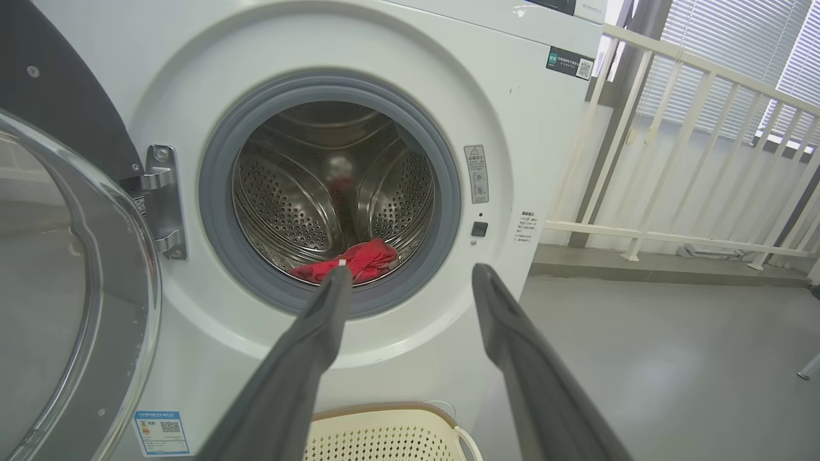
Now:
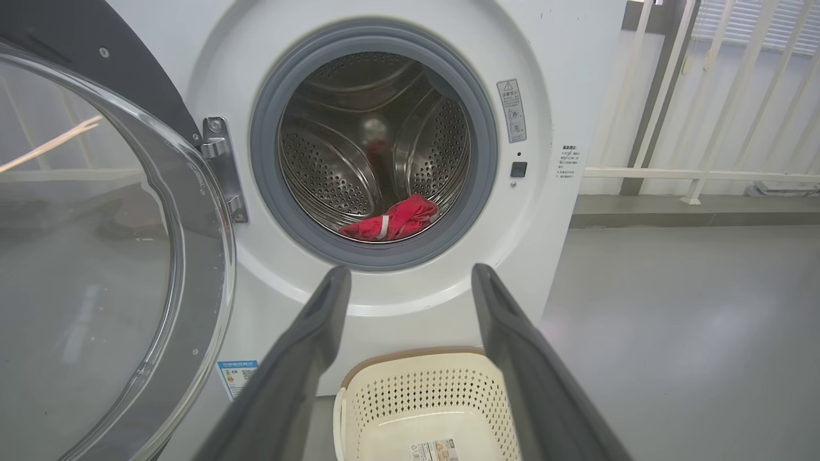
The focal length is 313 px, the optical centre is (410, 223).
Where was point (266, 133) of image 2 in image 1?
[219, 168]
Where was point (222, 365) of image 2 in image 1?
[138, 415]
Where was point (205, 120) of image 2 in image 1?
[150, 148]
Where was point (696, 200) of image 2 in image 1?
[634, 256]
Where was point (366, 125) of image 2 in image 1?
[332, 162]
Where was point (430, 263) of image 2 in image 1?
[383, 315]
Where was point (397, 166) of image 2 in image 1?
[360, 205]
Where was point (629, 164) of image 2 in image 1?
[577, 219]
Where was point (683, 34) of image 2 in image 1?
[630, 110]
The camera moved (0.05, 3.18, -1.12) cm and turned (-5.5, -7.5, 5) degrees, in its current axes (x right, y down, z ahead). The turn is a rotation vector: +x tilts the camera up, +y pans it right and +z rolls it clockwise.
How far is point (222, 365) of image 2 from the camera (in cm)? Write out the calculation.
Same point in image 1: (138, 415)
Lens distortion: too large to triangulate
Depth by eye ≈ 52.2 cm
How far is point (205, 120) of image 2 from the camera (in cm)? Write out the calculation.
Same point in image 1: (150, 148)
Lens distortion: too large to triangulate
Depth by eye ≈ 36.6 cm
